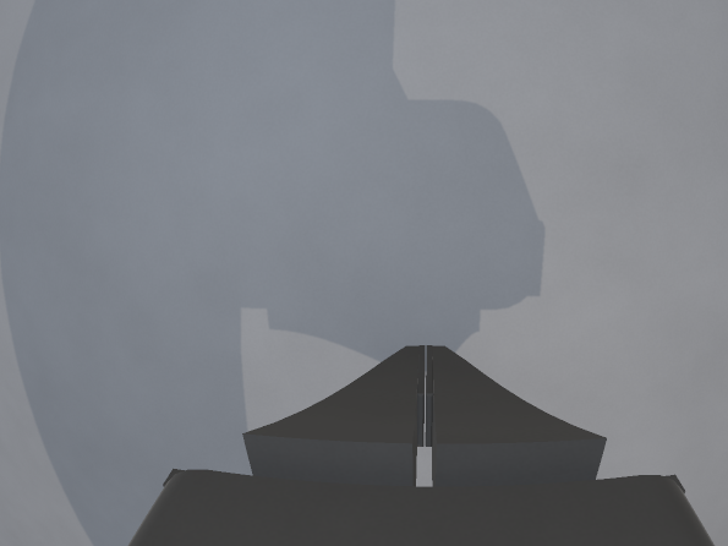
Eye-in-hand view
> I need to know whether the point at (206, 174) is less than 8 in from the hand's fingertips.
yes
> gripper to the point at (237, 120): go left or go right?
left
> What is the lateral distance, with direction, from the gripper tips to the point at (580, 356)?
5 cm to the right
